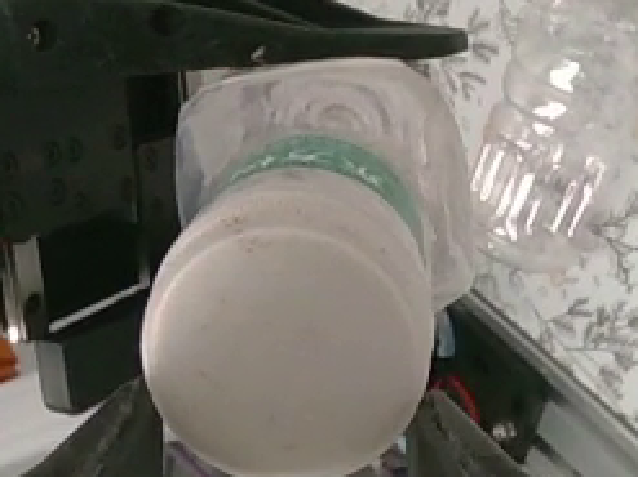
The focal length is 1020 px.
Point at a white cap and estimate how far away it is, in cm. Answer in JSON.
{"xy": [285, 349], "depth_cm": 13.3}
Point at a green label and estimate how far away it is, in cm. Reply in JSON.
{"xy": [313, 150], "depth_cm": 16.8}
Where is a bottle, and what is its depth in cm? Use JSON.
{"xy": [321, 253], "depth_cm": 12.9}
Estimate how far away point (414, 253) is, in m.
0.14
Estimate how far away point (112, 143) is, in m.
0.28
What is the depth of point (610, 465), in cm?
49.9
